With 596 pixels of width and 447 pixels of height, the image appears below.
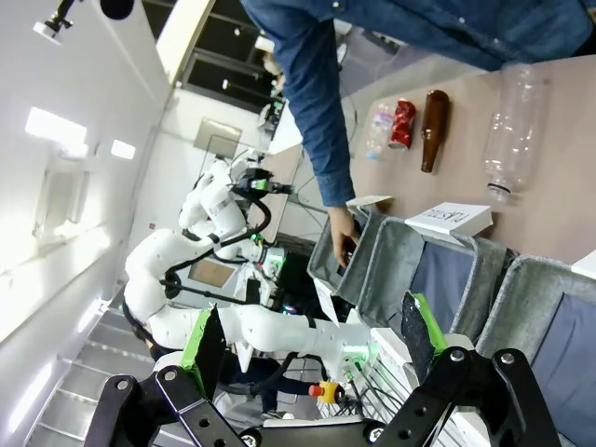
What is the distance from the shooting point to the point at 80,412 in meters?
2.505

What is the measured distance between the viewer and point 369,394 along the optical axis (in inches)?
34.70

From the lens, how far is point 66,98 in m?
2.305

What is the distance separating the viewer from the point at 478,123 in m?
0.592

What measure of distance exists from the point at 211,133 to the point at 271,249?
3.714m

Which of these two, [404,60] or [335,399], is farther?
[404,60]

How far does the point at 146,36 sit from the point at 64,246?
2729 mm

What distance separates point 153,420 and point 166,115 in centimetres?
574.1

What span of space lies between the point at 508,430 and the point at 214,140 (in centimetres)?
563.8

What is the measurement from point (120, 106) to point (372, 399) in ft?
13.368

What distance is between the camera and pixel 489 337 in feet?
1.179

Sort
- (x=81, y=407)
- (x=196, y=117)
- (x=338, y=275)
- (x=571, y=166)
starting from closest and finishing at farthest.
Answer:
(x=571, y=166), (x=338, y=275), (x=81, y=407), (x=196, y=117)

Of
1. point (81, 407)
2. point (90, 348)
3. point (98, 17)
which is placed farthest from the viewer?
point (90, 348)

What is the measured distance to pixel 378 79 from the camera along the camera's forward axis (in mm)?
3146

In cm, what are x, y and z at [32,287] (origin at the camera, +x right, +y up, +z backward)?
(-243.6, -51.9, -239.6)

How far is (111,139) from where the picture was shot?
3579mm

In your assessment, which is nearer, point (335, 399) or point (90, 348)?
point (335, 399)

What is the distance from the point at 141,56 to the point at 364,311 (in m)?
4.311

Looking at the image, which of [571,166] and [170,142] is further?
[170,142]

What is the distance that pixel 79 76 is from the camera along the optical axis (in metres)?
2.384

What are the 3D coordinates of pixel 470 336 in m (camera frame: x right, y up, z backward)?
(0.247, -0.152, -0.428)

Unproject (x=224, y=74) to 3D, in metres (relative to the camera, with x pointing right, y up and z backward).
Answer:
(-1.185, 2.509, -5.003)

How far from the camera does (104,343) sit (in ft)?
13.005
